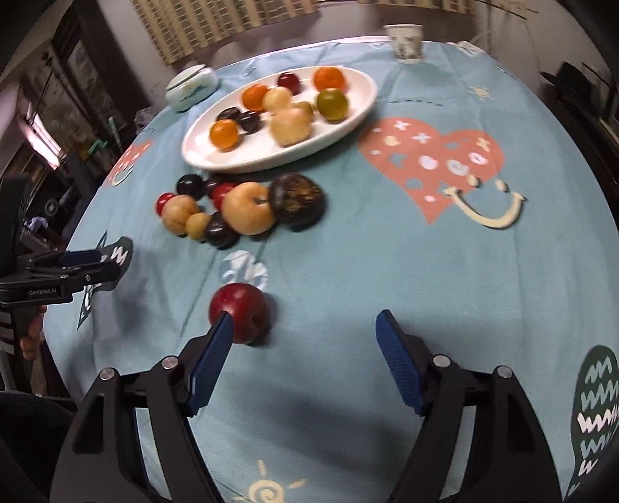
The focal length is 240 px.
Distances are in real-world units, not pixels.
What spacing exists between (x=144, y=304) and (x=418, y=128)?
1.090ft

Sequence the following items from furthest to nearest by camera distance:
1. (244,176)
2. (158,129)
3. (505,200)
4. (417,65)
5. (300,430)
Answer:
1. (158,129)
2. (417,65)
3. (244,176)
4. (505,200)
5. (300,430)

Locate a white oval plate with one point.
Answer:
[356, 103]

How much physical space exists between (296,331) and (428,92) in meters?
0.33

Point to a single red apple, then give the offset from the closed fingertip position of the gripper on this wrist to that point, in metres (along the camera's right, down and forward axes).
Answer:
(240, 311), offset (-0.039, -0.003, 0.001)

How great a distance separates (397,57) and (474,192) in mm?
356

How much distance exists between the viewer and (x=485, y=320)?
11.5 cm

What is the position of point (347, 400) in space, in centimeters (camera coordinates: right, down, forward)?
(2.4, 8.7, 11.9)

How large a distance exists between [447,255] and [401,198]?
59mm

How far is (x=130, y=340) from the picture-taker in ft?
0.57

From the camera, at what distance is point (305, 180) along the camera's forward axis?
177mm

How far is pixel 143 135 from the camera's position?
0.44m

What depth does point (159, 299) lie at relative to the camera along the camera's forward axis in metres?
0.19

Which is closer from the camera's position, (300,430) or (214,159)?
(300,430)

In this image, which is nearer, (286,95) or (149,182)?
(286,95)

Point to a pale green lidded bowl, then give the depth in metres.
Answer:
[192, 87], 0.394 metres

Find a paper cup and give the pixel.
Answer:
(406, 42)

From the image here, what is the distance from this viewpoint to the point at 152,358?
16.0cm

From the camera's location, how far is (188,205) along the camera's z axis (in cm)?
21.0

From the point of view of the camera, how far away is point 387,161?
19.5 centimetres

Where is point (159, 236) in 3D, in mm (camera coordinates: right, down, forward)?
(-166, -18, 232)
